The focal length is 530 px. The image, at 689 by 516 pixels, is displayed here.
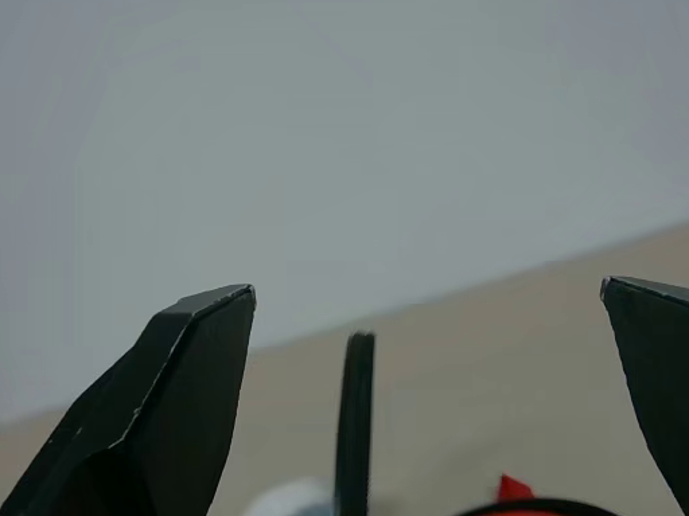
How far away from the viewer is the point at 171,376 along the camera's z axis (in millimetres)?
68

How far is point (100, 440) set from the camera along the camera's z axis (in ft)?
0.20

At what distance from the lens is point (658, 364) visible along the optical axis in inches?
3.31

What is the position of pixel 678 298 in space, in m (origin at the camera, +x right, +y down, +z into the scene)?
(0.051, 0.006, 0.078)

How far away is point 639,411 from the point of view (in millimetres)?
90

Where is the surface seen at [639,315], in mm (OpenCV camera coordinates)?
(51, 10, 90)

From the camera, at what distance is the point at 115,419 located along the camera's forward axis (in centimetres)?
6.2

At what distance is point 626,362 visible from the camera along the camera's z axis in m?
0.10

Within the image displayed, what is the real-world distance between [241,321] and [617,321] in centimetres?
7.0

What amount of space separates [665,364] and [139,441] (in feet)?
0.25

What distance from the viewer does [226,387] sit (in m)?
0.09

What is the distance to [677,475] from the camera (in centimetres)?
7.8

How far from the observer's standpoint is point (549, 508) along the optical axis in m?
0.29

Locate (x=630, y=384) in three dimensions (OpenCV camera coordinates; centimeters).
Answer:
(5.1, 2.3, 9.4)
